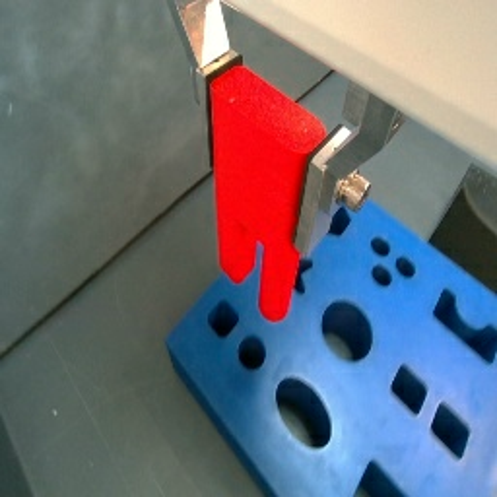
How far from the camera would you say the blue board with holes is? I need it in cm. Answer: 23.8
